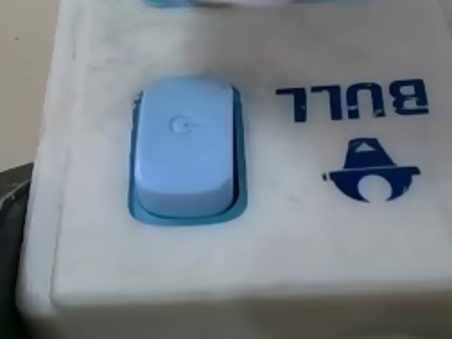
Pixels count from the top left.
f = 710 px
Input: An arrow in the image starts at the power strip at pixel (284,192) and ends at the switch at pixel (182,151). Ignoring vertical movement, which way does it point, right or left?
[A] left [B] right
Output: A
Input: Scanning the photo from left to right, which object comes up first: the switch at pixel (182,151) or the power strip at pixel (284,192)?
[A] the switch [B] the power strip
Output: A
